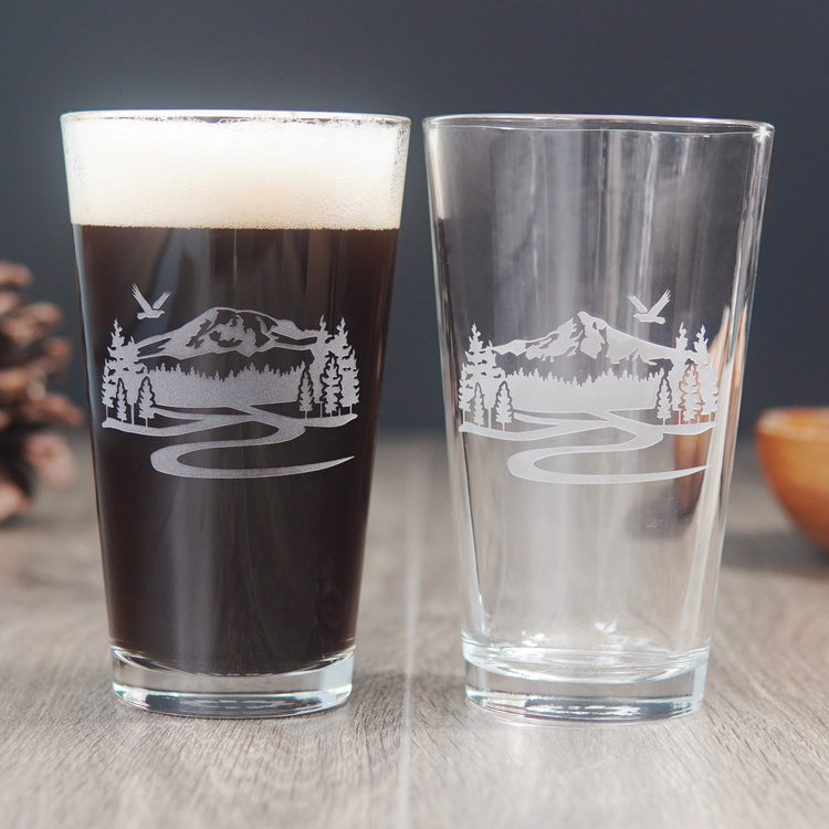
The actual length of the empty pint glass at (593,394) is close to 0.149 metres.
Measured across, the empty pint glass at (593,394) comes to 0.073 metres.
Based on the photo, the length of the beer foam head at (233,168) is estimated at 0.084 metres.
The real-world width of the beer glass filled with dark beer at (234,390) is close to 0.072 metres.
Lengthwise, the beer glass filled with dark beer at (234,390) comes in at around 0.151 metres.
